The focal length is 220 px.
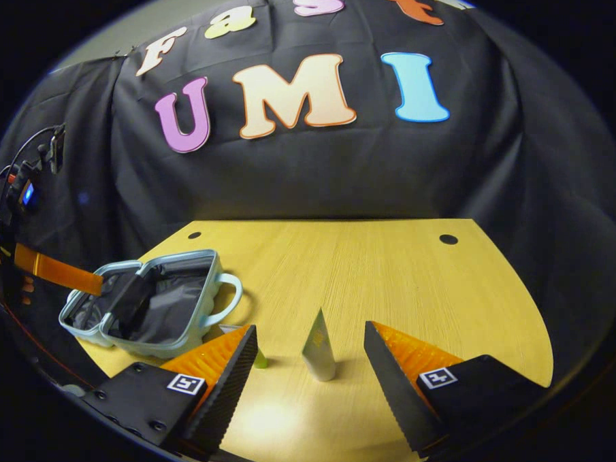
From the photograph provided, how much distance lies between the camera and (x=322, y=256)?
0.521m

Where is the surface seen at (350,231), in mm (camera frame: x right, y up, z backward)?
(123, -2, -617)

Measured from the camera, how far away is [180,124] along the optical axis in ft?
2.008

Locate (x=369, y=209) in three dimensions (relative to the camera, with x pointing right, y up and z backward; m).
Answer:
(0.193, 0.075, -0.659)

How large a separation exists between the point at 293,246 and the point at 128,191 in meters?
0.908

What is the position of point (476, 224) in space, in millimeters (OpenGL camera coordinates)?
(597, 30, -603)

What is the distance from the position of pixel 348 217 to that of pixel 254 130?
1.429 ft

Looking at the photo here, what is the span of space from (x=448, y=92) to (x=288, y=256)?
732 millimetres

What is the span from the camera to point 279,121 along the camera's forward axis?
57.5cm

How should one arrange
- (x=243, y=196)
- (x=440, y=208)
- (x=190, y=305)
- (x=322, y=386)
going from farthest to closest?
(x=243, y=196) → (x=440, y=208) → (x=190, y=305) → (x=322, y=386)

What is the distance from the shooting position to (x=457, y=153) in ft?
1.674

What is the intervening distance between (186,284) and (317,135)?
22.26 inches

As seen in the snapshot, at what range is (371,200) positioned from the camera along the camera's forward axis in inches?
25.32

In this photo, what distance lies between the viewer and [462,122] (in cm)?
45.6

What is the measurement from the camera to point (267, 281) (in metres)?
0.460

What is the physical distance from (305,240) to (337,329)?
1.066ft

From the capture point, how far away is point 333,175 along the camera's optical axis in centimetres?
62.8

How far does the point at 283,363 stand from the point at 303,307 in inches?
5.15

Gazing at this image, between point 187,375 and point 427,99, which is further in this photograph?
point 427,99

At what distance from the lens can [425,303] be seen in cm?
33.6

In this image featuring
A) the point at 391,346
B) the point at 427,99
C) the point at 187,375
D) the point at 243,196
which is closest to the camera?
the point at 187,375

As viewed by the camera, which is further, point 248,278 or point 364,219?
point 364,219

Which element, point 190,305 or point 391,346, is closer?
point 391,346
